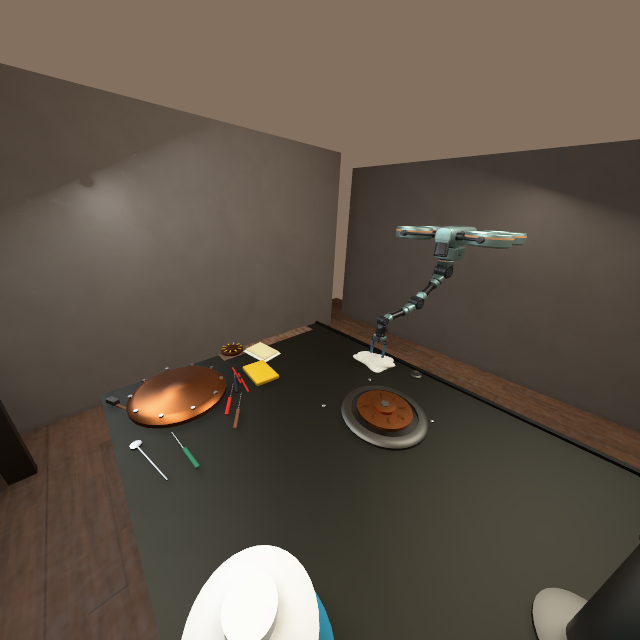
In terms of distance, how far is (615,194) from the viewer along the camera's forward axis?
2081mm

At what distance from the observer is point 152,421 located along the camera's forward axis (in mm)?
1198

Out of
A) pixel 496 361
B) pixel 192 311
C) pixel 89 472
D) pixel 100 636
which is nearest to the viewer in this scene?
pixel 100 636

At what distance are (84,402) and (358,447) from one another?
2476 millimetres

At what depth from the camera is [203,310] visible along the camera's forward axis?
8.894 ft

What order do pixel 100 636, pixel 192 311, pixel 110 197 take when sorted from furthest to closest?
pixel 192 311 > pixel 110 197 > pixel 100 636

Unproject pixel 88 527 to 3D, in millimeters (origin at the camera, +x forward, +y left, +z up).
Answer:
(1461, 1311, -1176)

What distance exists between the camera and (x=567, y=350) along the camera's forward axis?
8.286ft

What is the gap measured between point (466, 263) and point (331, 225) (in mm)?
1774

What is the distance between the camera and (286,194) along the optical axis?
2.955 m

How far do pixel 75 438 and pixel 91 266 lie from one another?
1340mm

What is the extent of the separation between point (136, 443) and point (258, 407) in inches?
20.92

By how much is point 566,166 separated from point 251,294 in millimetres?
3227

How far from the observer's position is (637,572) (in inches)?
19.86

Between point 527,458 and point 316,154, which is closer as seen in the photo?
point 527,458

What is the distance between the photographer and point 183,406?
50.04 inches

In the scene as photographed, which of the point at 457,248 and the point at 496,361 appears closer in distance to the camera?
the point at 457,248

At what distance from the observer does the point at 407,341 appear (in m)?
3.770

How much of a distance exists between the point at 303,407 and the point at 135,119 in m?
2.394

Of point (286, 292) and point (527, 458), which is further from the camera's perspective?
point (286, 292)

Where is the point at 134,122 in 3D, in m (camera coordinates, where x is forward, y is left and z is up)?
(1.912, 1.375, 1.464)

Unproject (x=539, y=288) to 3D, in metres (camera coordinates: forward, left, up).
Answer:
(2.568, -2.185, 0.314)

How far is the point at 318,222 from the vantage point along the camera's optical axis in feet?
11.167
